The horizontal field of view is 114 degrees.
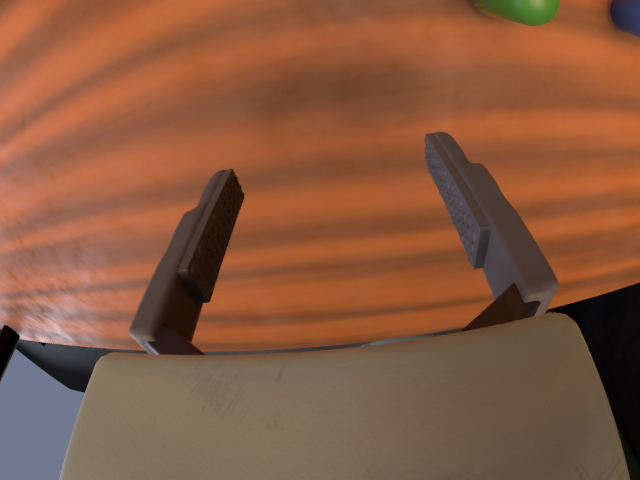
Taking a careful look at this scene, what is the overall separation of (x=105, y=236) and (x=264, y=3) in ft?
0.718

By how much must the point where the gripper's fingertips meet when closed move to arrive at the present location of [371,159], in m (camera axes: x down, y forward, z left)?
(-0.016, 0.053, -0.026)

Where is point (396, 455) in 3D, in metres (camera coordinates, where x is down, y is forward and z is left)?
(0.025, 0.030, -0.009)

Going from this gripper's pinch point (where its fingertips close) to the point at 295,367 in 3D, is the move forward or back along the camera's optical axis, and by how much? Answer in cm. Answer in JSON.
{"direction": "back", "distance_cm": 8.9}

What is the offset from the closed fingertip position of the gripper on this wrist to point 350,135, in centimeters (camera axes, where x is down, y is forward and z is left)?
(-2.7, 4.3, -1.3)

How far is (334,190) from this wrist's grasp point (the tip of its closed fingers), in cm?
6.8

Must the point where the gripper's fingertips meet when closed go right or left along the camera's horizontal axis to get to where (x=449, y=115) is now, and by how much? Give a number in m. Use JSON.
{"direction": "right", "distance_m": 0.069}

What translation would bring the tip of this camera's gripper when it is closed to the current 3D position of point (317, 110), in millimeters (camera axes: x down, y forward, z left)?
(-39, 33, 5)

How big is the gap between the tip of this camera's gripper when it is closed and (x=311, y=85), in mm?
55

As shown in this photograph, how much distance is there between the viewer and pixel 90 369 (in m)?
3.159

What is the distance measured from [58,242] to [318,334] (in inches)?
10.94

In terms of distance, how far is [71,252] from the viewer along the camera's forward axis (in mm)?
246

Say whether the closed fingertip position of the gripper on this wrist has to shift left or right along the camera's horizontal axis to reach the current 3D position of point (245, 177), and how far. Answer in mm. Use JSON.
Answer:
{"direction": "left", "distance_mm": 50}

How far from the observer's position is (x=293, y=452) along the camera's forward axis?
0.033 m

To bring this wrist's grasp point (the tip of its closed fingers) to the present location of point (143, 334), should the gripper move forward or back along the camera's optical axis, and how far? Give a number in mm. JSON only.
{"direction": "back", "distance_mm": 60}

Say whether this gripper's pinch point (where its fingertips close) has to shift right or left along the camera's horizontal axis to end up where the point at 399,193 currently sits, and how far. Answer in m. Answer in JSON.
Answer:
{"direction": "right", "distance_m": 0.047}

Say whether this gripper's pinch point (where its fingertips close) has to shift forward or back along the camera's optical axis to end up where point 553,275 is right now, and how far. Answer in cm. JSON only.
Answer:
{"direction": "back", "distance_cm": 7.3}

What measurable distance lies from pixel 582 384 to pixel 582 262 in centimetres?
30.6

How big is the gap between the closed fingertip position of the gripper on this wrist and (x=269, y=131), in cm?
6.1

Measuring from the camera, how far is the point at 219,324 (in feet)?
1.015
